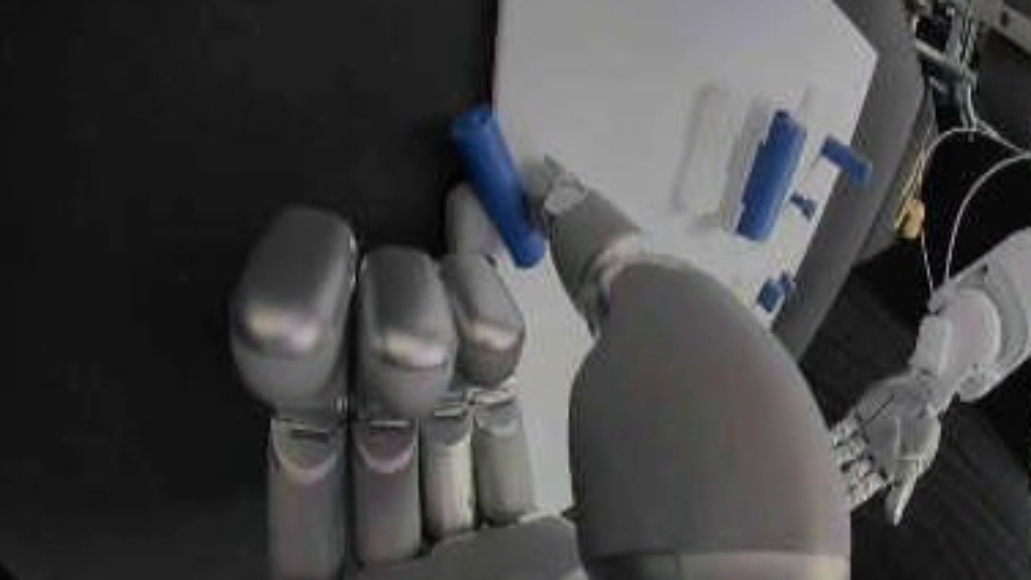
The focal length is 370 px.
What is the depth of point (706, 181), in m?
0.177
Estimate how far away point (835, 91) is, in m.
0.213
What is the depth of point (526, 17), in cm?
10.3
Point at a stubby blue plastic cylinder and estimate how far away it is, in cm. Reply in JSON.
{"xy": [477, 138], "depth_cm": 10.6}
